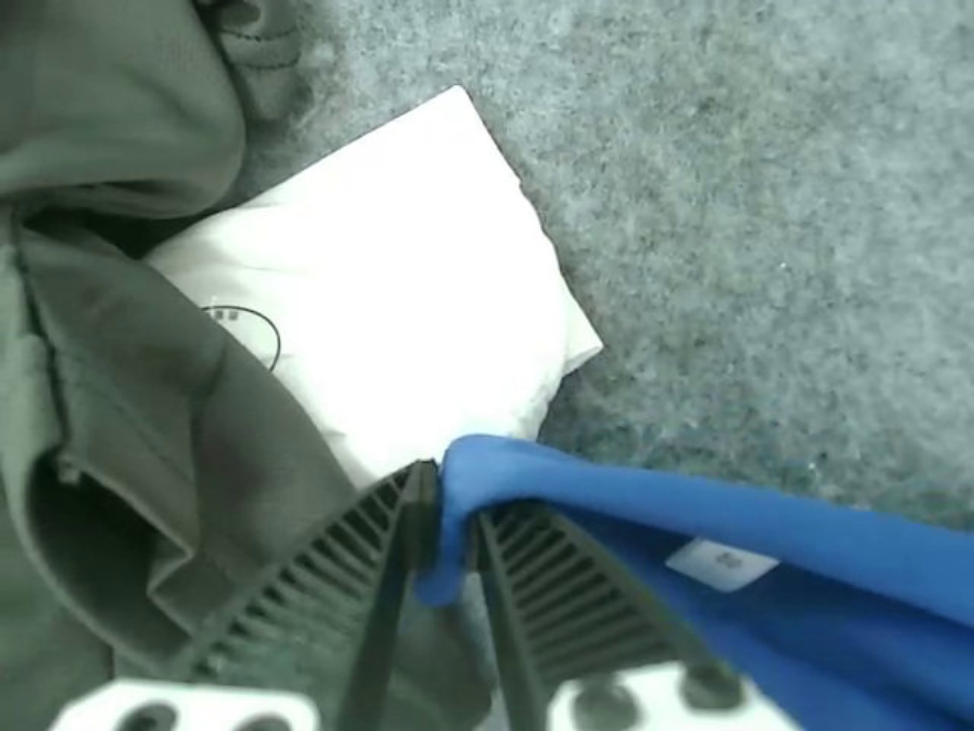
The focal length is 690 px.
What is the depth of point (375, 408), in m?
0.143
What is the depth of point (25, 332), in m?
0.096
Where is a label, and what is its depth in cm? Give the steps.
Location: (722, 567)
Endpoints: (674, 554), (758, 577)
Apparent size = sqrt((758 - 674)^2 + (577 - 554)^2) = 87 px
Real size: about 1.6 cm
Distance = focal length * real size / apparent size = 690 * 1.6 / 87 = 12.7 cm
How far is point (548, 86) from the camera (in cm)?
16.4
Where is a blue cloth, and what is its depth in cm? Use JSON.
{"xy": [854, 632], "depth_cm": 13.2}
